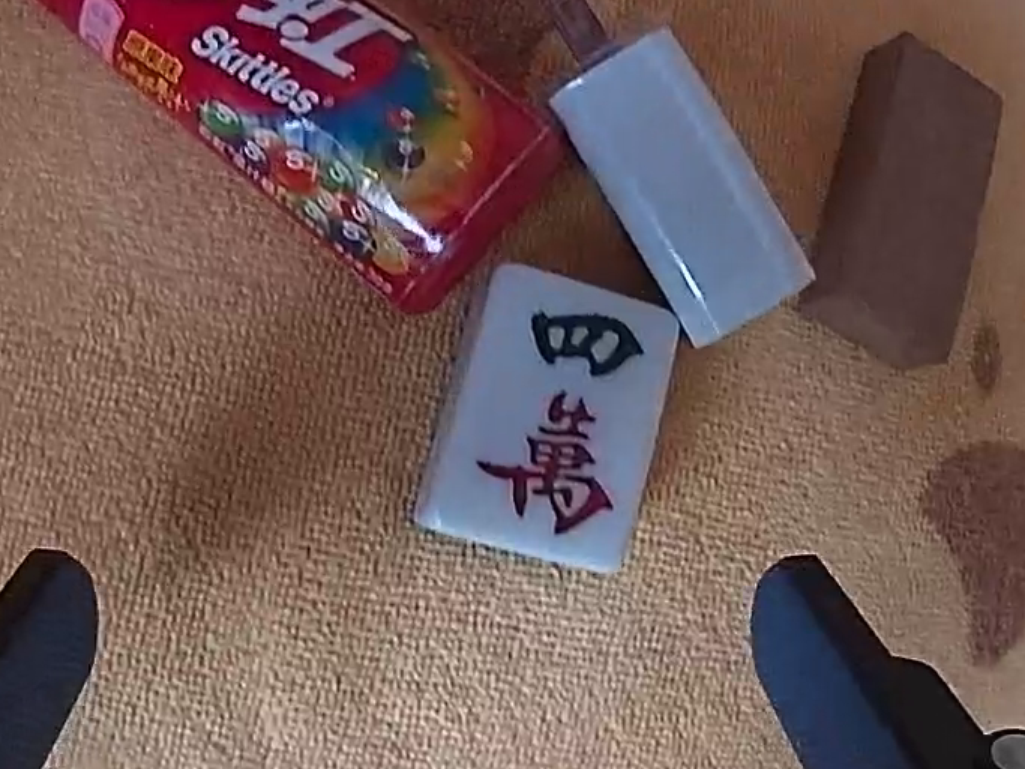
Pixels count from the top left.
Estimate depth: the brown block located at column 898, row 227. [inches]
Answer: 5.7 inches
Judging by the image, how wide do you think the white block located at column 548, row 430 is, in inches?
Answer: 1.2 inches
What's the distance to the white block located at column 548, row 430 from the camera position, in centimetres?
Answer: 12.4 centimetres
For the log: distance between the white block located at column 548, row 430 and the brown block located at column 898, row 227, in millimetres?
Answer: 75 millimetres
